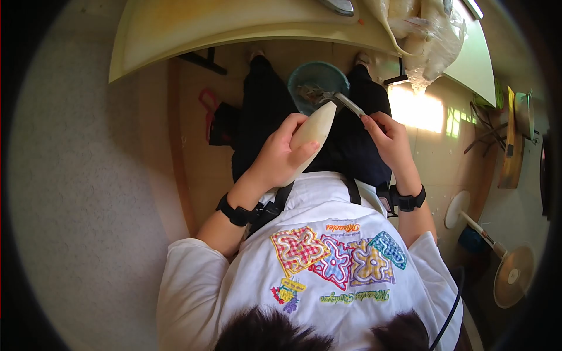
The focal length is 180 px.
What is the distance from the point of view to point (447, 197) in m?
1.100

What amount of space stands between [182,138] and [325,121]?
41.39 inches

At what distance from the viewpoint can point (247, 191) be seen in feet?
0.931

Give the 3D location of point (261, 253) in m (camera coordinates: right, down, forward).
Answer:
(-0.025, 0.102, 0.218)

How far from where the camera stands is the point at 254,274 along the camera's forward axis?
190 millimetres

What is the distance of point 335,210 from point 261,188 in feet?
0.441

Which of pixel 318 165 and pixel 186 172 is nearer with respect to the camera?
pixel 318 165

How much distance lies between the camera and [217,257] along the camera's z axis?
27.6cm

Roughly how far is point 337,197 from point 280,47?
809mm

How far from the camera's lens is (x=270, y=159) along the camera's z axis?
0.267 metres

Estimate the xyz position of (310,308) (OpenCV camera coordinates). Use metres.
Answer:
(0.034, 0.149, 0.158)

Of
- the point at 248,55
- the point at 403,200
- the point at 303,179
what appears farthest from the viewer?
the point at 248,55

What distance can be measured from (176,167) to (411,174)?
1.141 metres

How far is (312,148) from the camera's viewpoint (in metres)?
0.250

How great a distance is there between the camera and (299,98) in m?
0.894

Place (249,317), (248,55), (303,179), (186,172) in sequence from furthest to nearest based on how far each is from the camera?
1. (186,172)
2. (248,55)
3. (303,179)
4. (249,317)

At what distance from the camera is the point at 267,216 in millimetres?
326

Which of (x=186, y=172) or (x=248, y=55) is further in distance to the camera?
(x=186, y=172)

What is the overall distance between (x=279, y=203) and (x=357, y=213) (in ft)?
0.490

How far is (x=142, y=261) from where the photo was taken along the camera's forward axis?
62.1cm

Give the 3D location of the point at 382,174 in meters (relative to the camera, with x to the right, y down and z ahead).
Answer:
(0.255, -0.003, 0.396)

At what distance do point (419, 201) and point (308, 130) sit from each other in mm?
249
